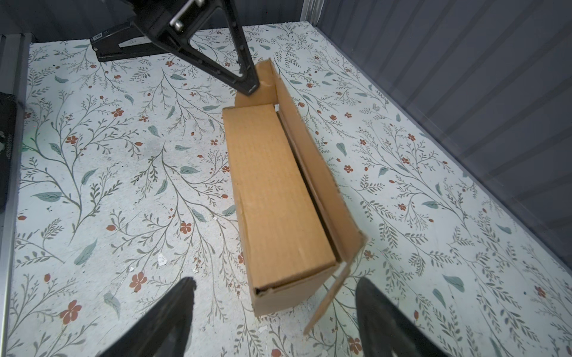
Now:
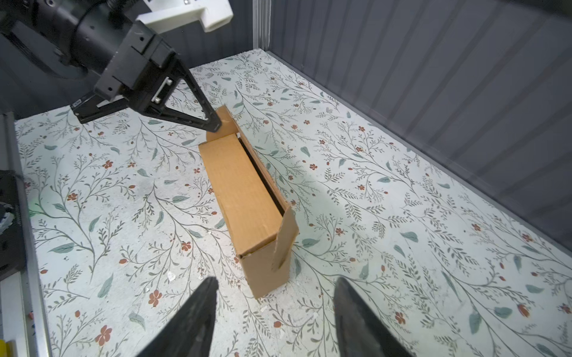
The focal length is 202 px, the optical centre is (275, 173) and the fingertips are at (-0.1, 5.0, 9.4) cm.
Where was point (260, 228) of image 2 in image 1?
[293, 252]
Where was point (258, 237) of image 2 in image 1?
[288, 267]
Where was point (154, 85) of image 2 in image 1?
[177, 1]
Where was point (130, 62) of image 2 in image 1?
out of view
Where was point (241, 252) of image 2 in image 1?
[260, 284]
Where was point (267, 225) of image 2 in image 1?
[305, 250]
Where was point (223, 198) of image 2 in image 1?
[245, 190]
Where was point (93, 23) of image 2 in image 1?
out of view
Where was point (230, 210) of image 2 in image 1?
[252, 211]
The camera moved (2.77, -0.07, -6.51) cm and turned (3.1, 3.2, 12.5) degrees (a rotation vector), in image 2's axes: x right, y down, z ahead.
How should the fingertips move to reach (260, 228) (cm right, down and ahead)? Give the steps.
In image 1: (293, 252)
Lens distortion: small
Corrected for the turn = (293, 252) rotated by (-3.1, -3.2, -12.5) degrees = (300, 260)
Shift in x = 300 − 260 = 40 px
Pixels from centre = 300 − 275 = 25 px
Depth = (focal length × move right − pixels from centre × move ahead) ÷ shift = (202 × 2.77 − 25 × (-6.51)) ÷ 40 = (559.54 − (-162.75)) ÷ 40 = 722.29 ÷ 40 = 18.1 cm
Right of the camera ≈ -1.3 cm
Down from the camera ≈ 4.6 cm
Offset = (right, down, depth) − fingertips = (-1.3, 4.6, 18.1) − (-0.1, 5.0, 9.4) = (-1.2, -0.4, 8.7) cm
Would closing now pinch that exact spot? no
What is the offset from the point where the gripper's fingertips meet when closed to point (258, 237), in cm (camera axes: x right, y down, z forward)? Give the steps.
In image 1: (288, 267)
Lens distortion: small
Corrected for the turn = (288, 267) rotated by (-3.1, -3.2, -12.5) degrees = (299, 276)
Shift in x = 299 − 258 = 41 px
Pixels from centre = 299 − 275 = 24 px
Depth = (focal length × move right − pixels from centre × move ahead) ÷ shift = (202 × 2.77 − 24 × (-6.51)) ÷ 41 = (559.54 − (-156.24)) ÷ 41 = 715.78 ÷ 41 = 17.5 cm
Right of the camera ≈ -1.5 cm
Down from the camera ≈ 5.2 cm
Offset = (right, down, depth) − fingertips = (-1.5, 5.2, 17.5) − (-0.1, 5.0, 9.4) = (-1.4, 0.2, 8.1) cm
Would closing now pinch that exact spot? no
